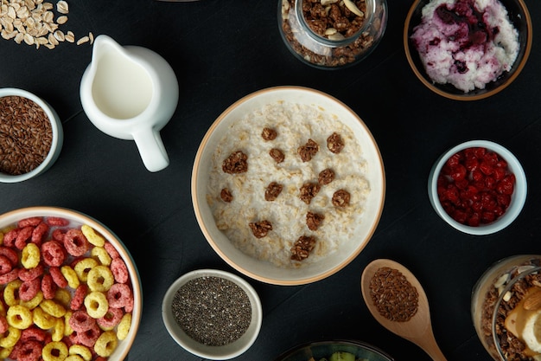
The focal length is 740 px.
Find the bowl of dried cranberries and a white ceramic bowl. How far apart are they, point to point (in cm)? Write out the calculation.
Bowl of dried cranberries: at (478, 187), depth: about 60.5 cm
White ceramic bowl: at (268, 267), depth: about 59.6 cm
Gap across the image: about 18.3 cm
Depth gap = 60.5 - 59.6 = 0.9 cm
Straight-line distance = sqrt(gap across the image^2 + depth gap^2) = sqrt(18.3^2 + 0.9^2) = 18.3 cm
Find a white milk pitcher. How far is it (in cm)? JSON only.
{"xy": [130, 97], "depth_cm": 57.6}
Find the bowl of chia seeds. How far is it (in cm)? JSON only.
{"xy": [213, 313], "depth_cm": 62.5}
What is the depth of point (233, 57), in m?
0.621
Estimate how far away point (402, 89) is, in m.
0.625
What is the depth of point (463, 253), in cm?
63.0
